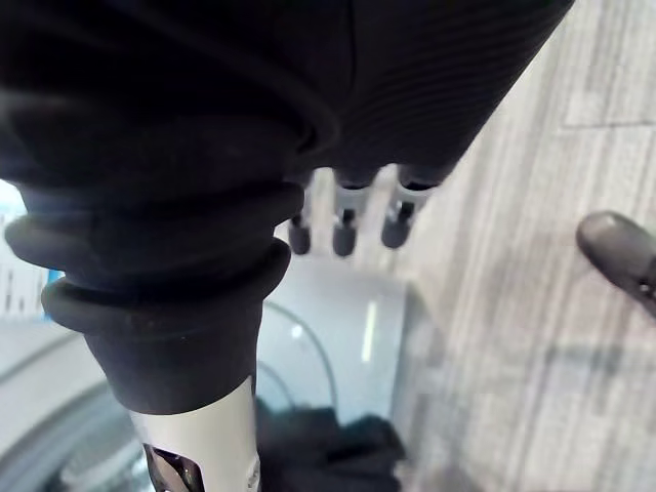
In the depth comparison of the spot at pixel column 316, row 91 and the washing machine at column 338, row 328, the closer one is the spot at pixel column 316, row 91.
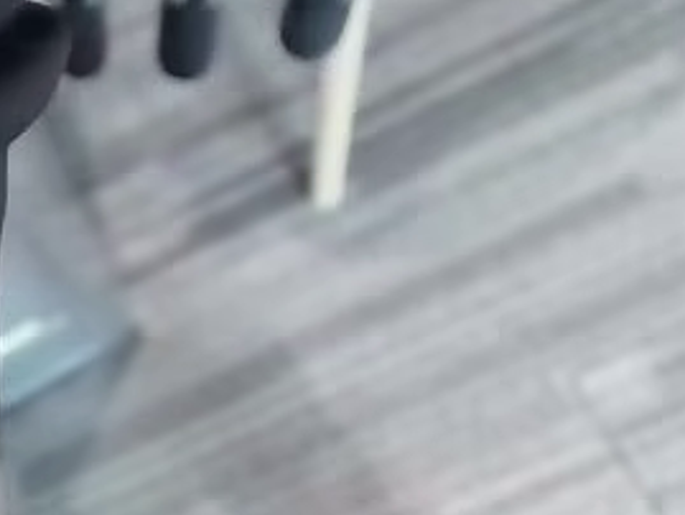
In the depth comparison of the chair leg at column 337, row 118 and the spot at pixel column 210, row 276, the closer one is the chair leg at column 337, row 118.
